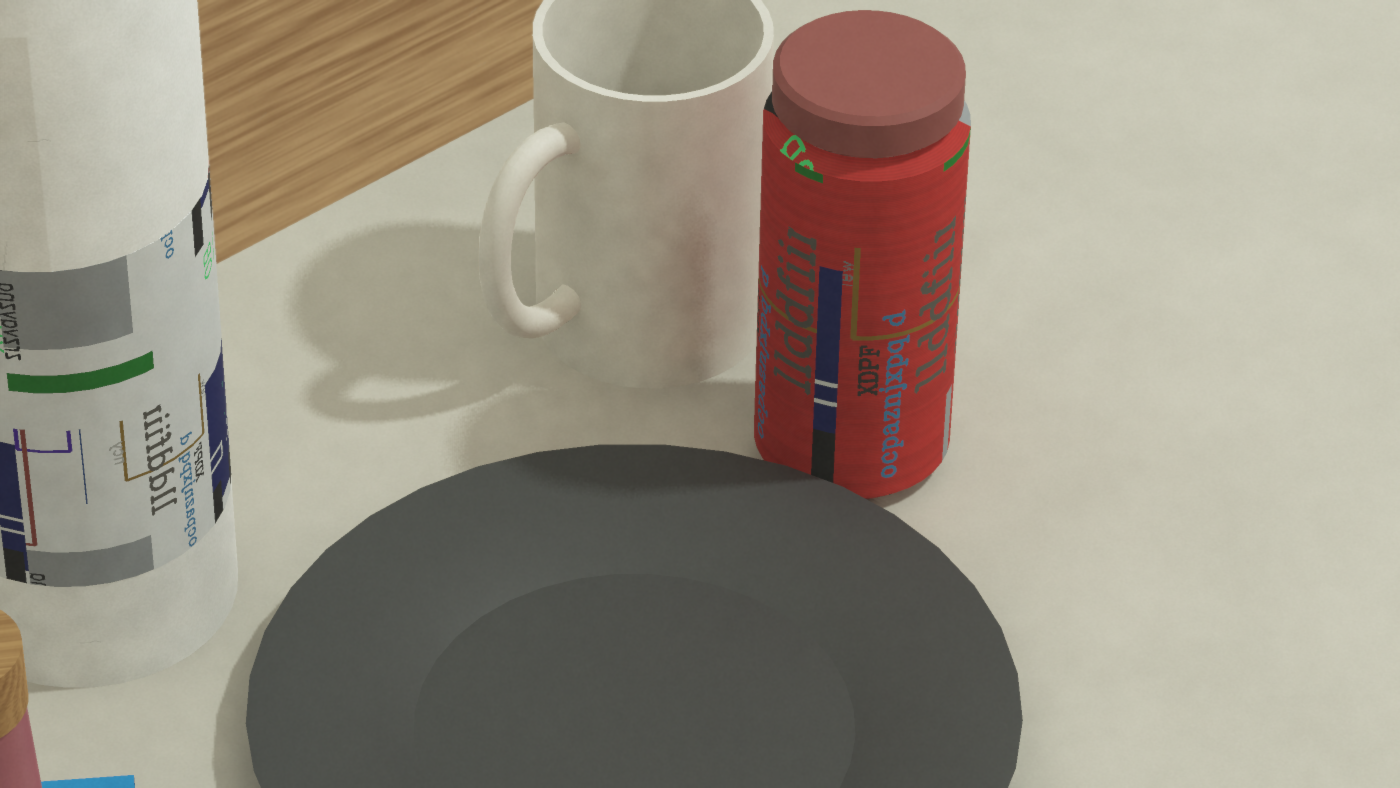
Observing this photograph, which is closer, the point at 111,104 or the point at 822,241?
the point at 111,104

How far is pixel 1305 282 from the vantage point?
145.0 centimetres

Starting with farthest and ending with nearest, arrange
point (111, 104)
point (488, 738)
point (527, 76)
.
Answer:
point (527, 76) → point (488, 738) → point (111, 104)

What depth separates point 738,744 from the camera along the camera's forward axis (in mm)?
1279

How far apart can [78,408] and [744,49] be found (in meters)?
0.266

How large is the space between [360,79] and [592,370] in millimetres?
1216

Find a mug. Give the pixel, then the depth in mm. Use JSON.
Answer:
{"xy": [639, 188], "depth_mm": 1353}

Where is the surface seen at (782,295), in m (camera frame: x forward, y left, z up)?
(1.320, -0.024, 0.029)

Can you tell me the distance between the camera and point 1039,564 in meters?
1.345

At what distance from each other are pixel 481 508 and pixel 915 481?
13.3cm

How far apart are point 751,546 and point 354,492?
0.412ft

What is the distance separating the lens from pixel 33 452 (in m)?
1.240

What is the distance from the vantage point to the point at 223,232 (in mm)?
2487

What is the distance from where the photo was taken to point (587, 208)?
4.478 feet

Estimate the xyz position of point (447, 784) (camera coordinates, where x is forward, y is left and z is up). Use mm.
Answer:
(1265, 72, -111)

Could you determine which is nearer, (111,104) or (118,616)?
(111,104)

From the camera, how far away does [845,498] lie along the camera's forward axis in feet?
4.412

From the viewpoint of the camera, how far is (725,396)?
140.2 centimetres
